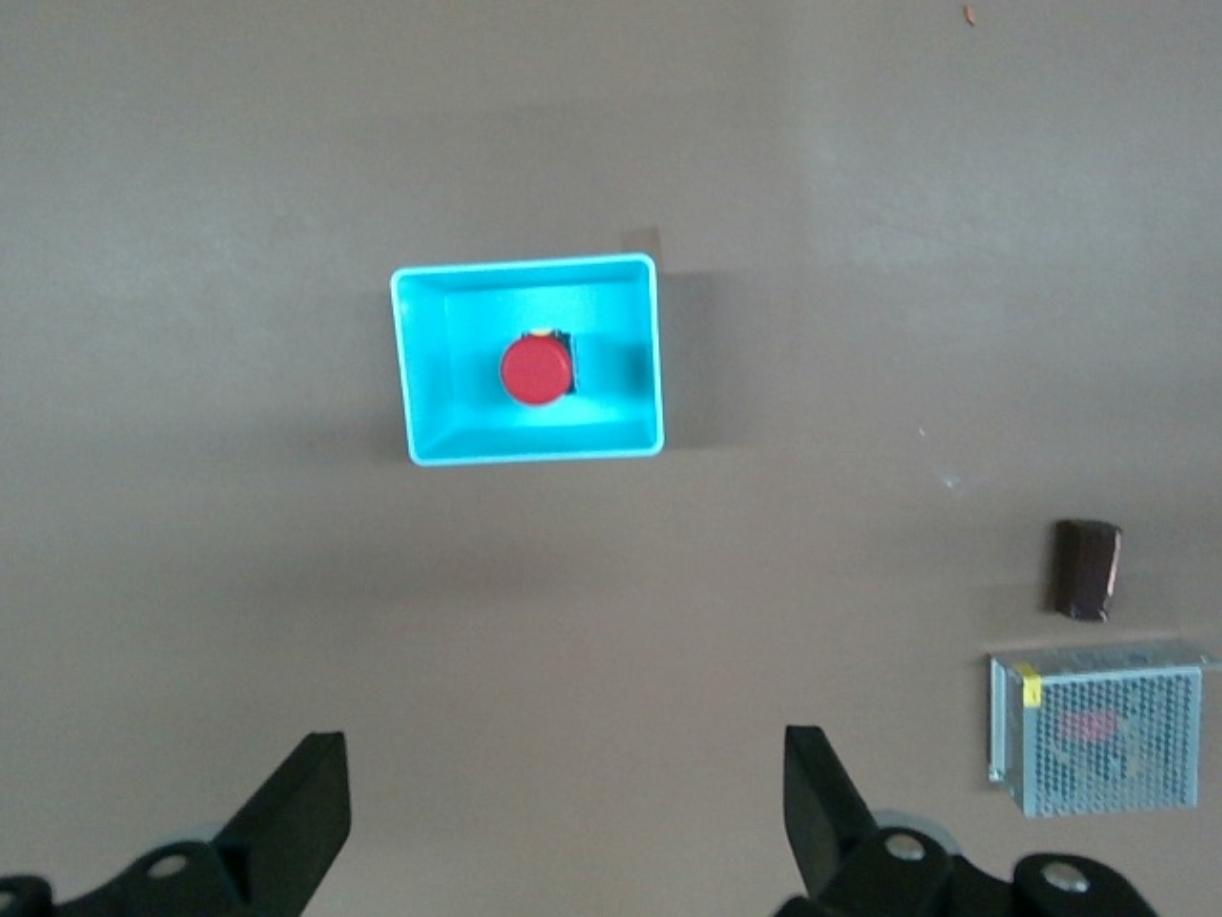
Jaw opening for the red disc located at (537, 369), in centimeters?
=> Approximately 3.9 centimeters
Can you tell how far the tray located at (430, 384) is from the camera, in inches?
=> Approximately 17.5 inches
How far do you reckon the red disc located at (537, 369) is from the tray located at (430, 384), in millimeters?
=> Approximately 85 millimeters
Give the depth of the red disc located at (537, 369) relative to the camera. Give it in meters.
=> Approximately 0.394 meters
